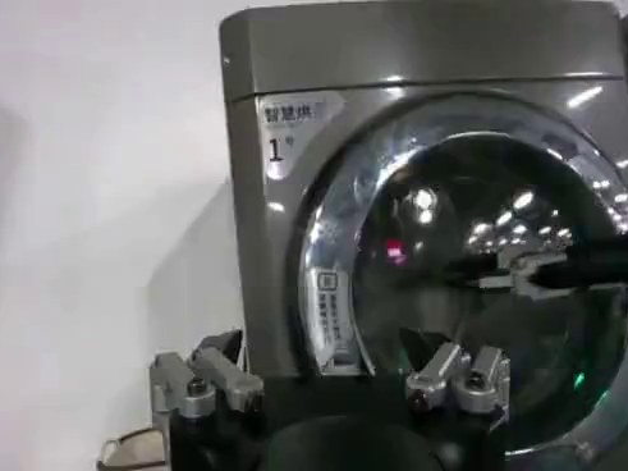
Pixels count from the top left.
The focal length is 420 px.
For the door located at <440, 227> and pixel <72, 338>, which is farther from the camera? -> pixel <72, 338>
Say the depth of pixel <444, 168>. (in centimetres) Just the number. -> 63.5
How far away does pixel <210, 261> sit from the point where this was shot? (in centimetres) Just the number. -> 109.2
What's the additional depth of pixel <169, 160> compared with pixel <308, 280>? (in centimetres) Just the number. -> 55.7
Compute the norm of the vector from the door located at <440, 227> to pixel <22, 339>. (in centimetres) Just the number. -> 98.8
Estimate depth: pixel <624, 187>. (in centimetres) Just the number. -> 62.3
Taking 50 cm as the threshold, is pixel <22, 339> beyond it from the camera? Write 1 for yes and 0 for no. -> 1
